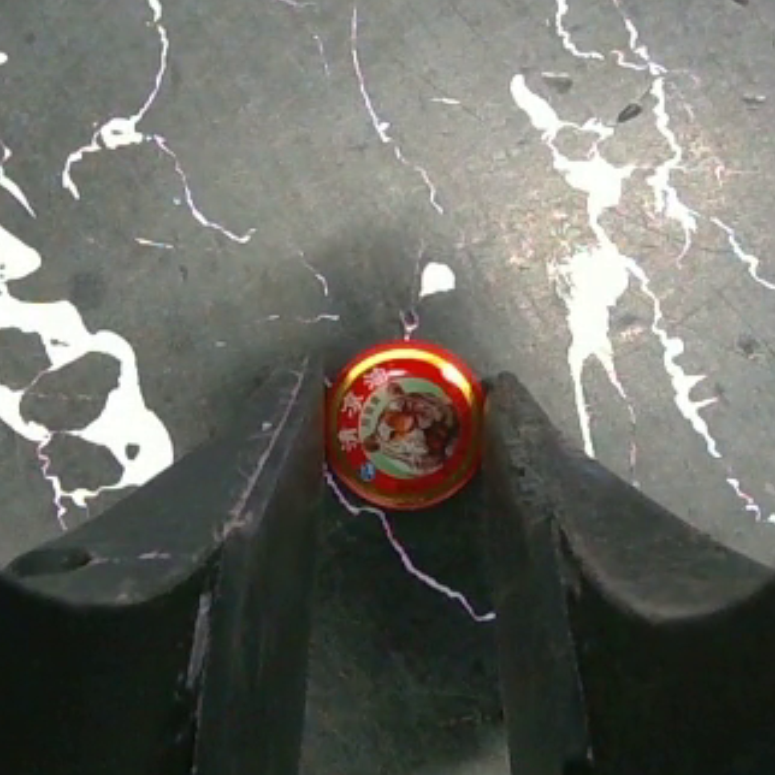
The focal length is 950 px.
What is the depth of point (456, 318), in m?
0.15
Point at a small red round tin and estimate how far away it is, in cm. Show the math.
Position in the image: (403, 405)
Edge pixels: (405, 342), (405, 509)
Size in pixels = 509 − 342 = 167 px
Physical size ≈ 2.5 cm
Depth = focal length × physical size / size in pixels = 950 × 2.5 / 167 = 14.2 cm
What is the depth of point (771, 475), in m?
0.15
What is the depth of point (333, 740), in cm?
7.7
